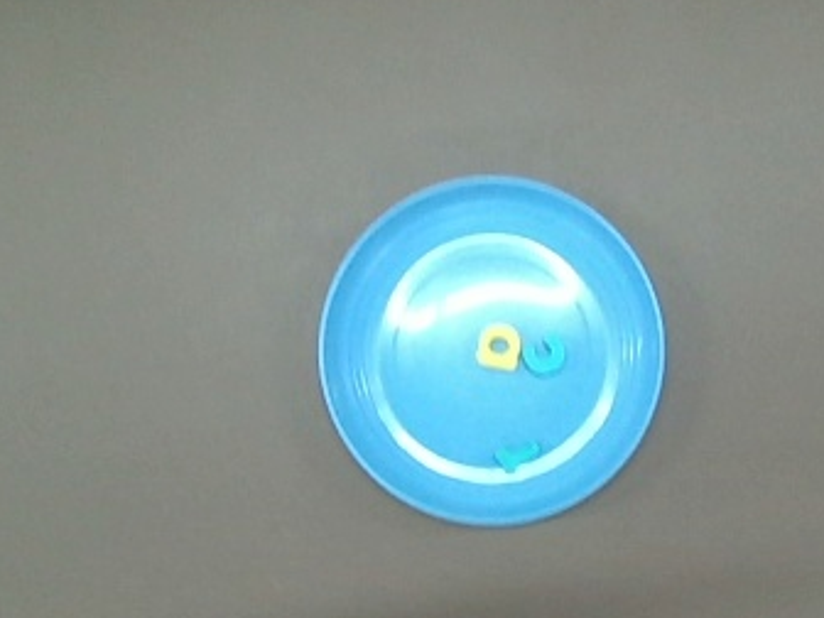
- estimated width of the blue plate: 19.7 cm.
